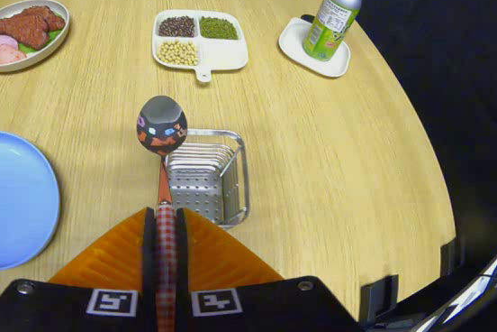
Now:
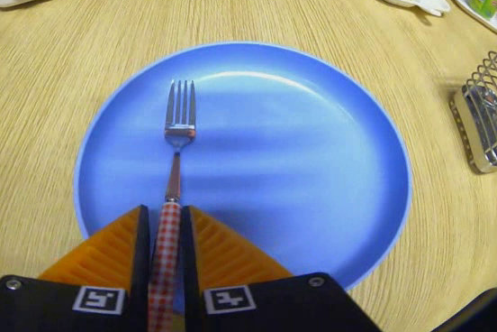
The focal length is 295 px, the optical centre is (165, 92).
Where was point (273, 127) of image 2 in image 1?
[6, 183]
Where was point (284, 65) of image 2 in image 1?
[20, 145]
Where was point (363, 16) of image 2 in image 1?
[125, 89]
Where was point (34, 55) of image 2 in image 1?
out of view
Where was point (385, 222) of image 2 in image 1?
[41, 249]
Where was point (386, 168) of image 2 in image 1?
[52, 218]
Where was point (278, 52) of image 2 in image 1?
[15, 137]
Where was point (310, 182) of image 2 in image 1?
[16, 217]
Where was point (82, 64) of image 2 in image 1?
out of view
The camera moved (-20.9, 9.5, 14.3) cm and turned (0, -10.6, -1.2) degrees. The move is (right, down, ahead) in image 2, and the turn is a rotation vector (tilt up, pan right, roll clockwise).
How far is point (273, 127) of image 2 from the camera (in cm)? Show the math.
Match in image 1: (6, 183)
Lens distortion: too large to triangulate
Estimated depth ≈ 19.1 cm
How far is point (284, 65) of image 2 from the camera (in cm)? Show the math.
Match in image 1: (20, 145)
Lens distortion: too large to triangulate
Estimated depth ≈ 21.2 cm
